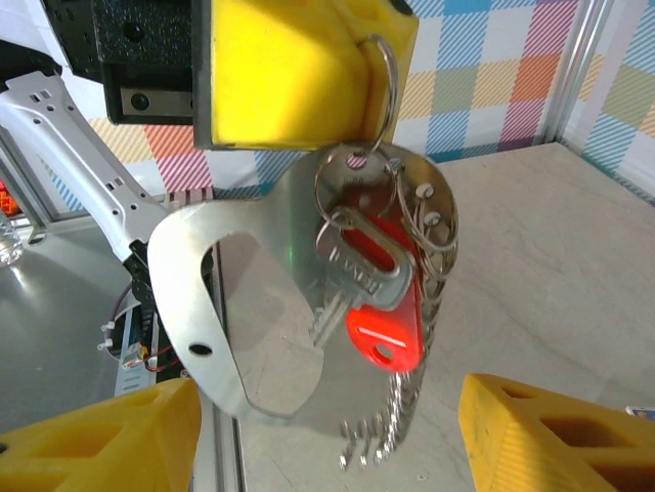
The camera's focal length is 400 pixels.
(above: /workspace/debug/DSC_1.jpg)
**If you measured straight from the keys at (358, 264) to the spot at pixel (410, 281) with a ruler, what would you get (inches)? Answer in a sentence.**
It's about 0.5 in.

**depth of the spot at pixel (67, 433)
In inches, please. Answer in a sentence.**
The spot at pixel (67, 433) sits about 2.8 in away.

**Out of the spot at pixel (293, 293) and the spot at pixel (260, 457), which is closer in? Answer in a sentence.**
The spot at pixel (260, 457) is closer.

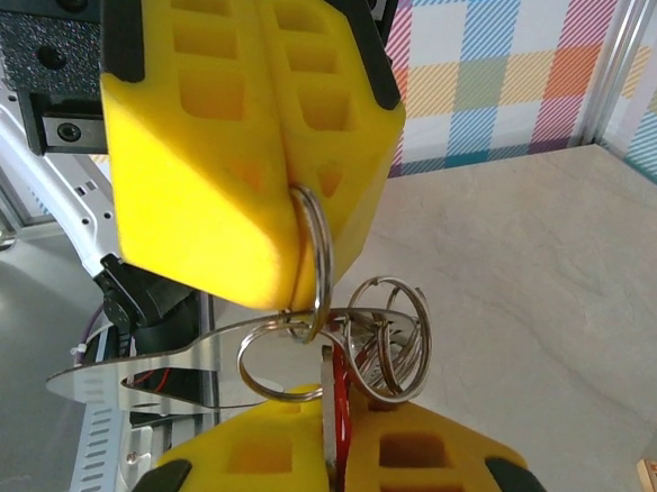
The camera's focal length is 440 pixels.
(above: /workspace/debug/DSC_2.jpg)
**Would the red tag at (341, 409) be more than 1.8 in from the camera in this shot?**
yes

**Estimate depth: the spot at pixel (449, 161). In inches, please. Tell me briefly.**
Estimated at 32.7 in.

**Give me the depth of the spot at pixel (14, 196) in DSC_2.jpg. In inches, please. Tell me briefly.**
About 26.1 in.

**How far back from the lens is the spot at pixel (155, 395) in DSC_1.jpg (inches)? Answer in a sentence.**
Its depth is about 3.2 in.

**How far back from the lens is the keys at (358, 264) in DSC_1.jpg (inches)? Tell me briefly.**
Maybe 3.5 in.

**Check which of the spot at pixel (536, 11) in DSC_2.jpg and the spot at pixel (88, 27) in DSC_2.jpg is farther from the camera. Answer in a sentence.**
The spot at pixel (536, 11) in DSC_2.jpg is deeper.

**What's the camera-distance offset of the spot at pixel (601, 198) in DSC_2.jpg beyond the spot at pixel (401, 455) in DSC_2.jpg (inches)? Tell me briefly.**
Around 24.1 in deeper.

